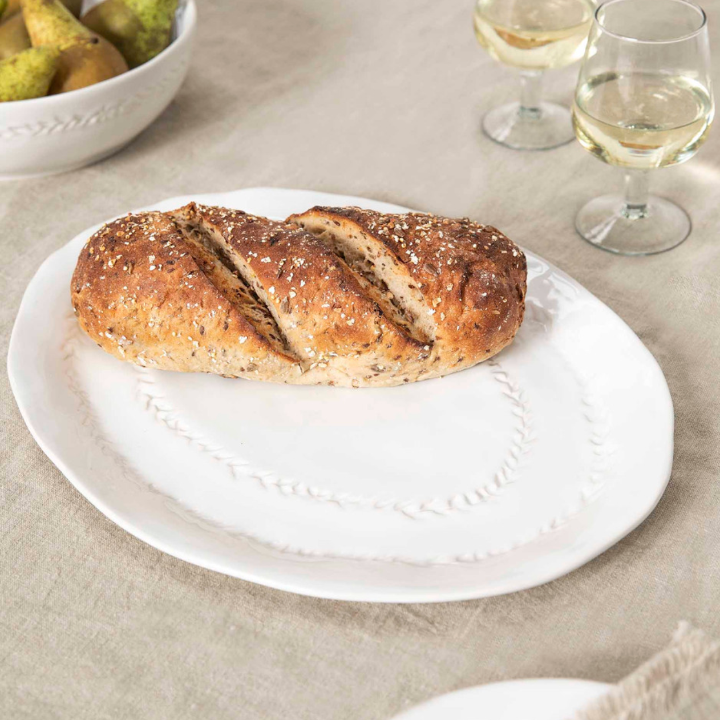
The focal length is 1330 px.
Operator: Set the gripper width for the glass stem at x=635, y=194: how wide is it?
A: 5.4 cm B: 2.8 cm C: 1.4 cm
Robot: C: 1.4 cm
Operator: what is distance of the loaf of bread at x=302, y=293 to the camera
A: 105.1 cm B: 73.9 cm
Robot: B: 73.9 cm
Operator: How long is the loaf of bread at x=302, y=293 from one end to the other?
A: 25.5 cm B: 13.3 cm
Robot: A: 25.5 cm
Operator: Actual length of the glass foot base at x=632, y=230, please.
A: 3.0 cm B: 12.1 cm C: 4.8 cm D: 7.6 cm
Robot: D: 7.6 cm
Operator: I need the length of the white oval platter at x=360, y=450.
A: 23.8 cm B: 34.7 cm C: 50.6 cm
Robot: B: 34.7 cm
